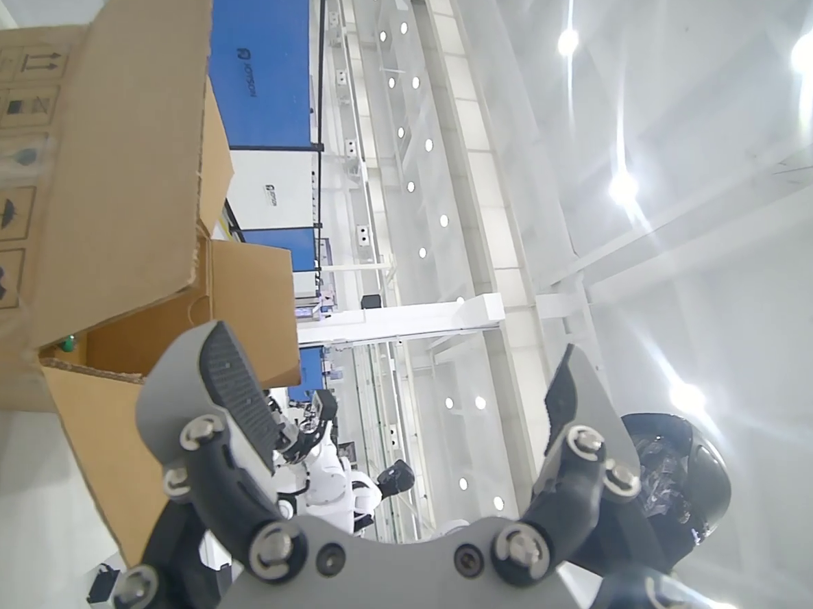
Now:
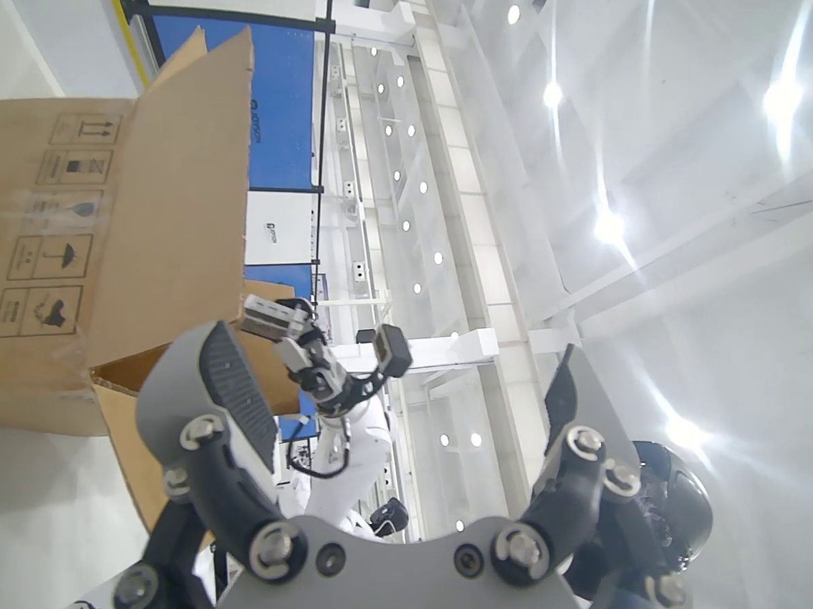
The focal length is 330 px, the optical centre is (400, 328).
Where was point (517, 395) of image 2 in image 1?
[522, 360]
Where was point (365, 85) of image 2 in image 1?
[366, 33]
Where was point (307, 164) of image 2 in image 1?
[305, 120]
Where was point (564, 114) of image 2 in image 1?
[579, 63]
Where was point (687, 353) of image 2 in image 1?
[697, 319]
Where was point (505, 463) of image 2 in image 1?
[508, 426]
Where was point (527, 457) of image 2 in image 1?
[531, 420]
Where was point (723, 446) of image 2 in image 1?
[727, 410]
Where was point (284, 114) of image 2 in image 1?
[278, 64]
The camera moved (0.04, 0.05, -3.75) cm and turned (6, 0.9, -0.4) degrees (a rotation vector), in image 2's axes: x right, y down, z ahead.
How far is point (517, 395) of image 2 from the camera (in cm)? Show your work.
In image 1: (522, 360)
Lens distortion: small
Without the rotation = (522, 360) rotated by (-6, -0.9, 0.4) degrees = (518, 396)
Disparity in x = 518 − 517 = 1 px, too small to triangulate
Depth by eye ≈ 489.3 cm
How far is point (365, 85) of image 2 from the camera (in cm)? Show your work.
In image 1: (366, 33)
Lens distortion: too large to triangulate
Depth by eye ≈ 712.3 cm
